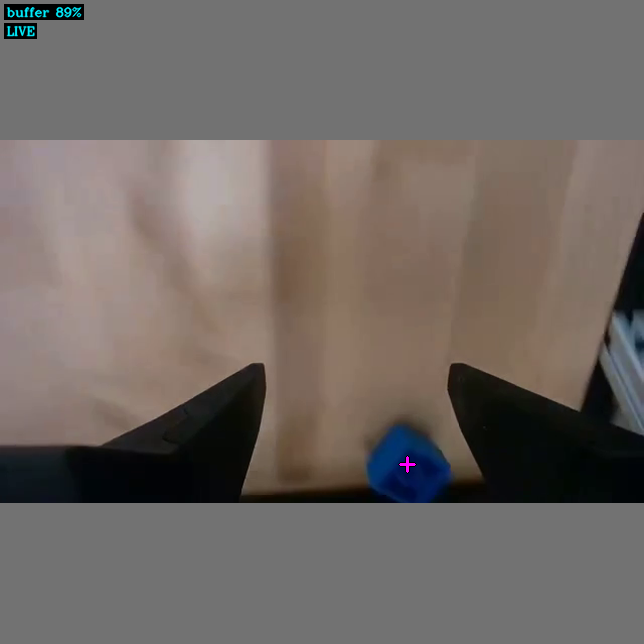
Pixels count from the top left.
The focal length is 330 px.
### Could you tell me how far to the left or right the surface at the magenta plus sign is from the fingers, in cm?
Right by 3.3 centimetres

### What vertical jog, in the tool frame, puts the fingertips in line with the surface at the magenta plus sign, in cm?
Down by 7.3 centimetres

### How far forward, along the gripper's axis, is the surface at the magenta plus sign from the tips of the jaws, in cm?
Roughly 4.0 centimetres

